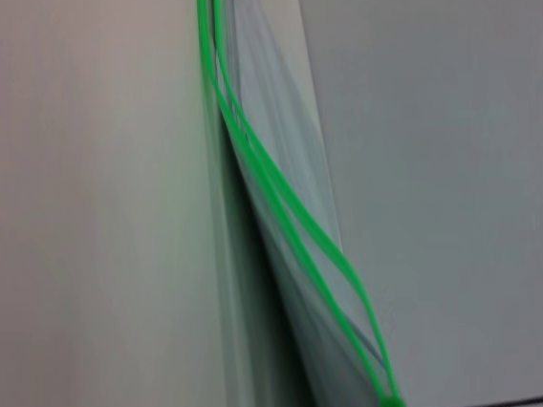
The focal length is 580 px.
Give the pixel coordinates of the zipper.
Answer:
(284, 208)

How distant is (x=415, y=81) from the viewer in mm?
474

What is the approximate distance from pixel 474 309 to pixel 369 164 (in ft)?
0.45

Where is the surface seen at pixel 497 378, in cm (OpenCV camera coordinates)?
(15.3, 11.9, 39.1)

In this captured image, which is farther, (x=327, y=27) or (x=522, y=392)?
(x=327, y=27)

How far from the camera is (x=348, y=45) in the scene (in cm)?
49.6

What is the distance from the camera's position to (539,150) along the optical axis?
434 mm

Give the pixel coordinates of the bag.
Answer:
[289,150]

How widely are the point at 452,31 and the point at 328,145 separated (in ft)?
0.46

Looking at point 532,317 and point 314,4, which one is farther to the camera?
point 314,4

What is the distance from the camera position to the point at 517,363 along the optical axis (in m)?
0.39

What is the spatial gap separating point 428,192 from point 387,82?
0.10m

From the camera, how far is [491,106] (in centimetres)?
45.4

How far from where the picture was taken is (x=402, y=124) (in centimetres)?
46.7

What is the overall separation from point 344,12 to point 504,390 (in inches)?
12.85

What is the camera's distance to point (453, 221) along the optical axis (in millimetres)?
434

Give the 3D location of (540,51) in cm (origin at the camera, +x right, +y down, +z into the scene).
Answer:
(21.1, -12.0, 45.7)

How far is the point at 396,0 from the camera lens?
0.50 metres
